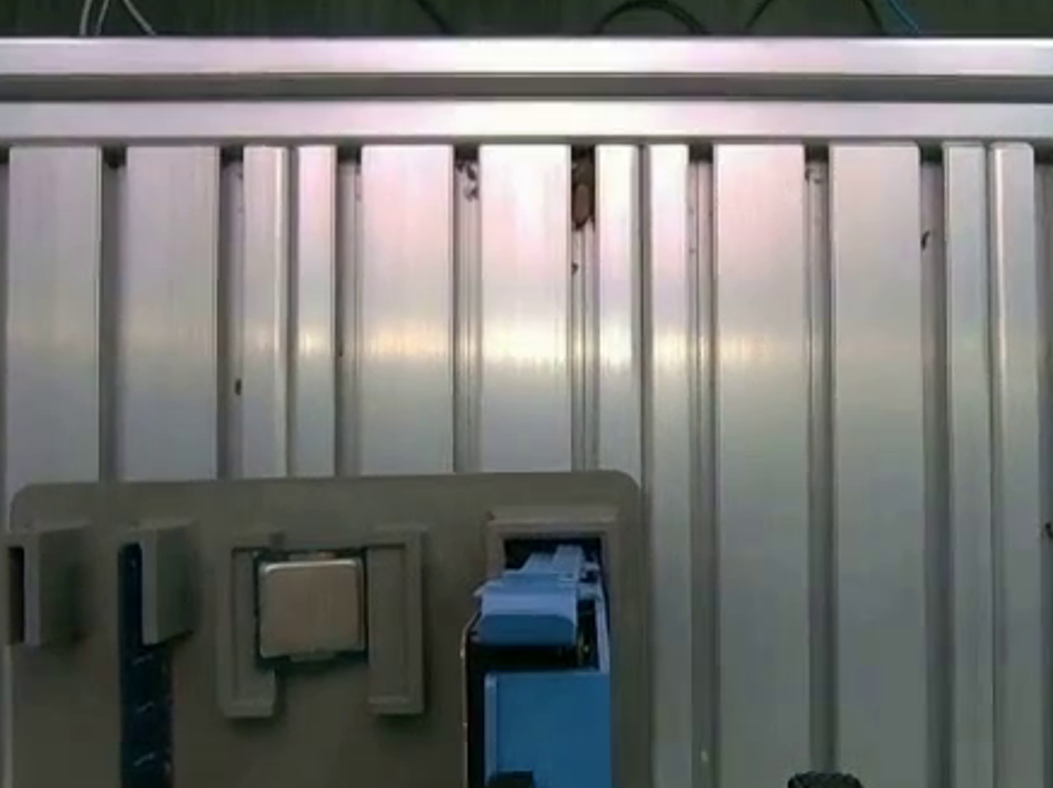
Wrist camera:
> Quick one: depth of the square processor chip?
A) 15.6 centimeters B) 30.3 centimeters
B)
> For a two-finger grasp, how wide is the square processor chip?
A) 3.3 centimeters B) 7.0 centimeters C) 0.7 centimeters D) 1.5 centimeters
A)
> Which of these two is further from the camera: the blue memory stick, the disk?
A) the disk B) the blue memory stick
B)
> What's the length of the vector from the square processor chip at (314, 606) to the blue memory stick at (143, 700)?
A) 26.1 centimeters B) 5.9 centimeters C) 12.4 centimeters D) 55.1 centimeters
B)
